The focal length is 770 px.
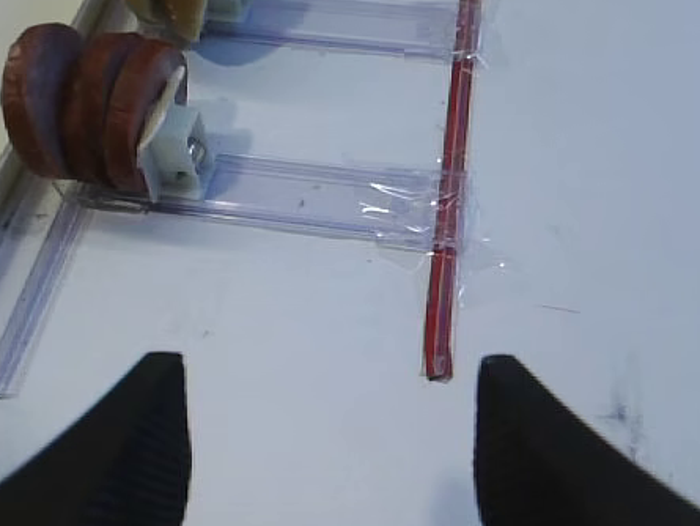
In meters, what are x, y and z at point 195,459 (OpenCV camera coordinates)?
(-0.056, 0.071, 0.287)

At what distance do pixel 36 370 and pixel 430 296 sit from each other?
0.521 feet

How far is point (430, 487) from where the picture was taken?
0.921 feet

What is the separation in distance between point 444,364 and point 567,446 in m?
0.214

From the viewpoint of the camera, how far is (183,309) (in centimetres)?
31.7

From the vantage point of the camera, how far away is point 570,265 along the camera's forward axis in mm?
326

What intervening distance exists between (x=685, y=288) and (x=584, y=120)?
0.309ft

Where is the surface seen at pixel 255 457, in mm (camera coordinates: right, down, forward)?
(-35, 70, 287)

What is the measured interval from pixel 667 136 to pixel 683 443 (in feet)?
0.481

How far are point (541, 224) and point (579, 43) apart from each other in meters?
0.117

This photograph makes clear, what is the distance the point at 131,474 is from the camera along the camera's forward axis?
0.094 meters

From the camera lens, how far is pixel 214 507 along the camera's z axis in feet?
0.912

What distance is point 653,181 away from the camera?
0.348m

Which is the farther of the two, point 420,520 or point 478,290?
point 478,290

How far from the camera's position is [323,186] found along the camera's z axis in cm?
34.8

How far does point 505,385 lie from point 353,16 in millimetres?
334

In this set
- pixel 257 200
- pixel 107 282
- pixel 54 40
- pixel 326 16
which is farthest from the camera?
pixel 326 16

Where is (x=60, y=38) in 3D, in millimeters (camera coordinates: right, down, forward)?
(-116, -90, 301)

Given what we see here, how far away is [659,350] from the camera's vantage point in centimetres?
30.7

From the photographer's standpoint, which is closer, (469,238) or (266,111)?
(469,238)

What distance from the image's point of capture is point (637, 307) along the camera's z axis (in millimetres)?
316

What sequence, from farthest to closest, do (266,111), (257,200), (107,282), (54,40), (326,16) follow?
1. (326,16)
2. (266,111)
3. (257,200)
4. (107,282)
5. (54,40)

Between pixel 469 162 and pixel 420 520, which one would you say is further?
pixel 469 162
